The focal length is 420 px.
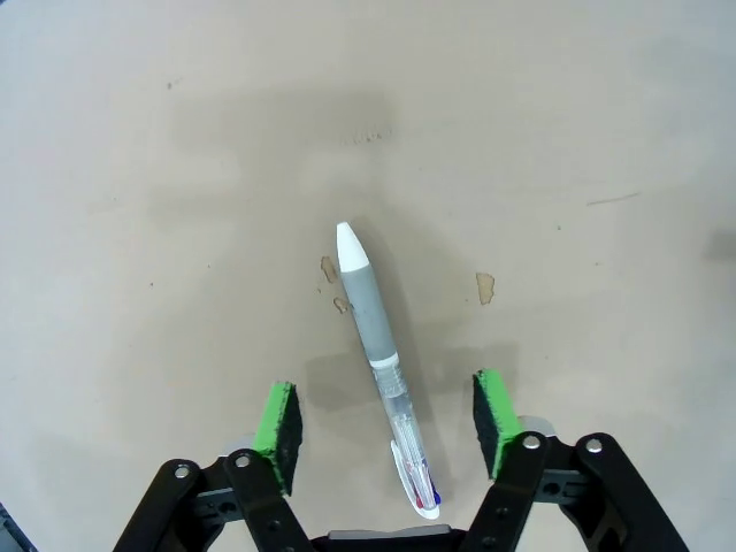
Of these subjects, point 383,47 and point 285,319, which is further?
point 285,319

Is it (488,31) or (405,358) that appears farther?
(405,358)

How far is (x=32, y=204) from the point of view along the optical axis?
14.1cm

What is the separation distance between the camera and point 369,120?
0.447 ft

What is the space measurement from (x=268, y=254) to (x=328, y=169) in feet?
0.123

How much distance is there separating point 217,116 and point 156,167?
0.030m

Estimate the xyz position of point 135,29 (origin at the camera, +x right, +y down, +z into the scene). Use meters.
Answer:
(-0.090, -0.098, 0.123)

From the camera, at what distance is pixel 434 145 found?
0.139 meters

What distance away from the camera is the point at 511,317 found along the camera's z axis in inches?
6.15

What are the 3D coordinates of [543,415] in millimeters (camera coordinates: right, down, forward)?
(79, 60, 169)

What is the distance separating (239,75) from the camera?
0.131 metres

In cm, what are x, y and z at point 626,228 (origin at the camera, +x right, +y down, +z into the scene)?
(10.6, -2.2, 14.7)

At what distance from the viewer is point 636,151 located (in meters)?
0.138

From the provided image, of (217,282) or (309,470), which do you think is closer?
(217,282)

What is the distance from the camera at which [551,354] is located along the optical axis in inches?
6.34

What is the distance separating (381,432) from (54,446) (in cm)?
18.9

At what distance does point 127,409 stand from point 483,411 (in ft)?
0.519

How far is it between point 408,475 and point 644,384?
12.2 cm

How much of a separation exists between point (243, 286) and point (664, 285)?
0.589ft

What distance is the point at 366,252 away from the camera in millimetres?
149

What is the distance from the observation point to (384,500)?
182 millimetres
